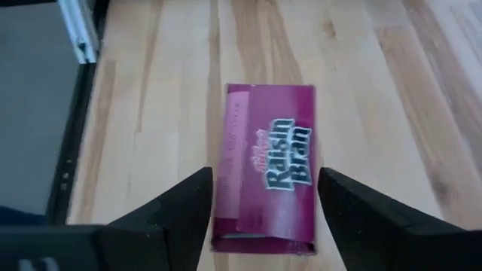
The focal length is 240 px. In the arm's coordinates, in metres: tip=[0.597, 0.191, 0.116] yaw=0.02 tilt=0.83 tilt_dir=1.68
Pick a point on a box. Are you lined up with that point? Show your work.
Box: at (268, 162)
Going straight down, the gripper lands at: (267, 177)
Error right in the image ≈ 0.001 m
Error up in the image ≈ -0.001 m
Image right, in the arm's axes = (cos(yaw), sin(yaw)) = (cos(0.02), sin(0.02)) = (1.000, 0.020)
Image up, in the arm's axes = (-sin(yaw), cos(yaw)) = (-0.020, 1.000)
Move = error right · image right + error up · image up = 0.001 · (1.000, 0.020) + (-0.001) · (-0.020, 1.000) = (0.001, -0.001) m
Goal = tip + move = (0.597, 0.191) + (0.001, -0.001) = (0.598, 0.190) m
Length of the move = √(0.001² + (-0.001)²) = 0.001 m
Lined up (within 0.02 m)? 0.001 < 0.02, so yes
